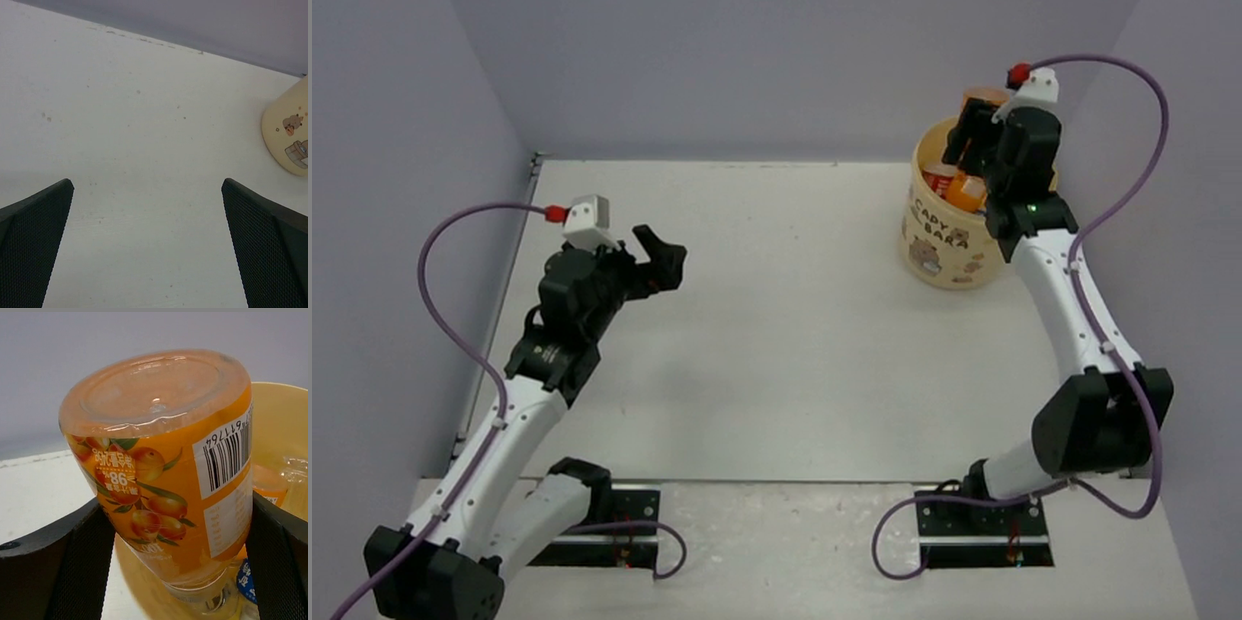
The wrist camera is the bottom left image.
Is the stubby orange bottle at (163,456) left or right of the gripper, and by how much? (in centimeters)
left 0.4 centimeters
